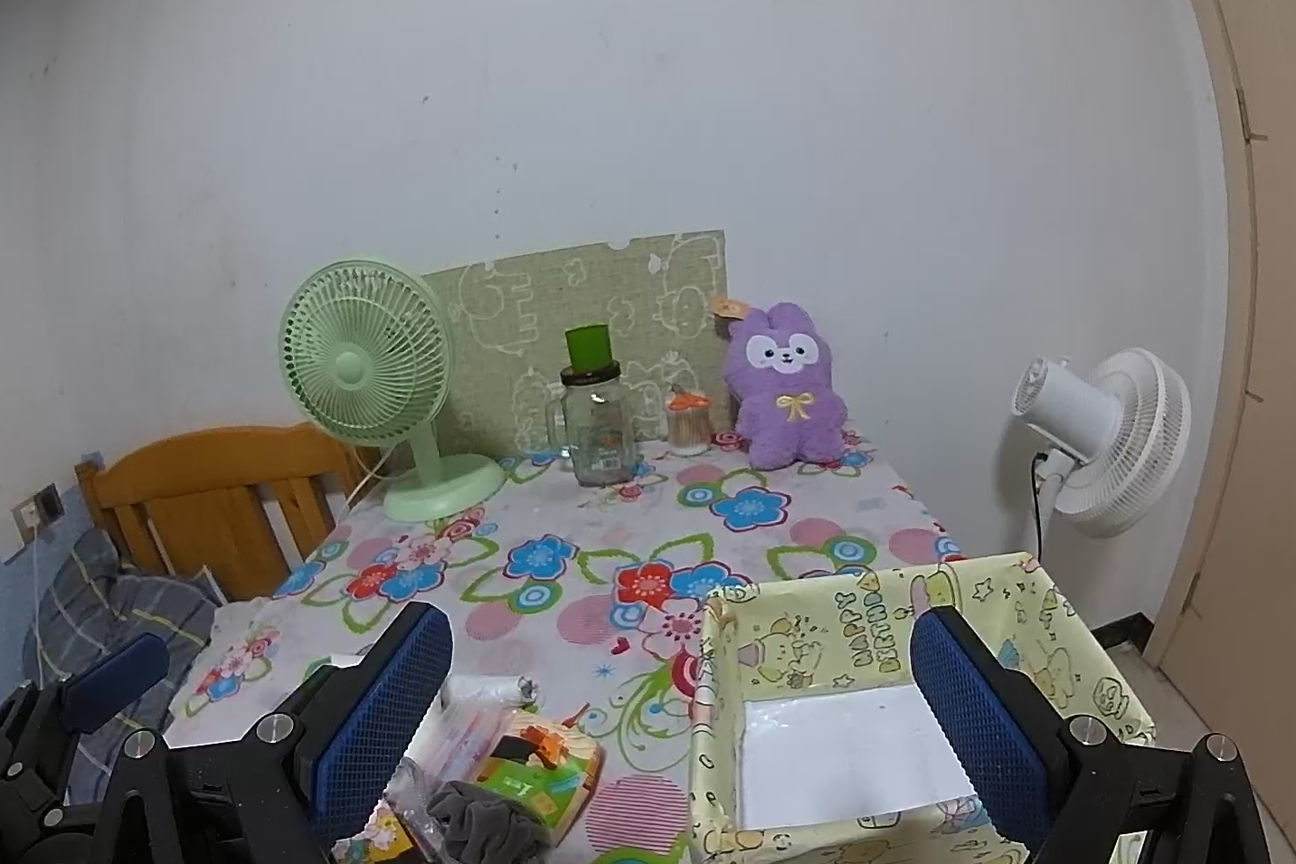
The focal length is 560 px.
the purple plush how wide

11.9 cm

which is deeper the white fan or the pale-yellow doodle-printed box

the white fan

